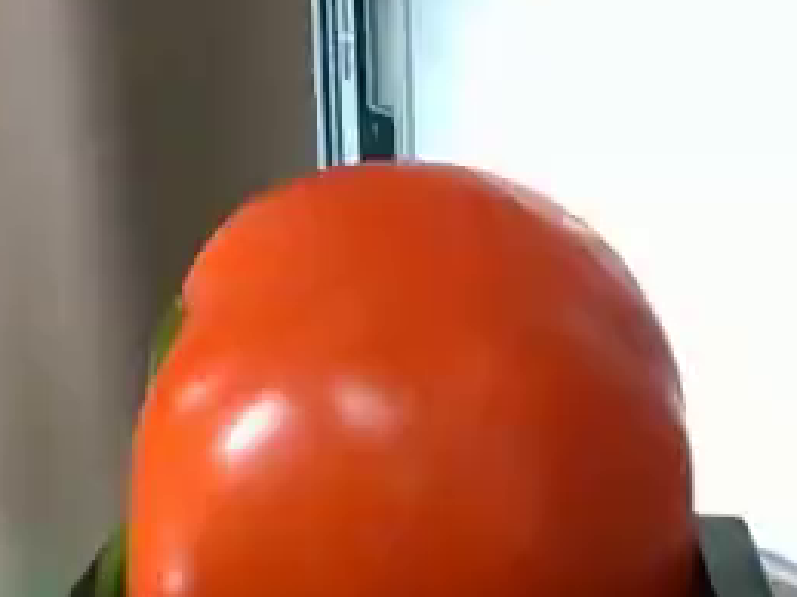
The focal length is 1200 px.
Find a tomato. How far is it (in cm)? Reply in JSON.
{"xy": [410, 543], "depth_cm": 11.4}
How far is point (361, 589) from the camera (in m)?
0.114
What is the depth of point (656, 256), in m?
0.257
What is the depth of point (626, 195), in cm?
25.9
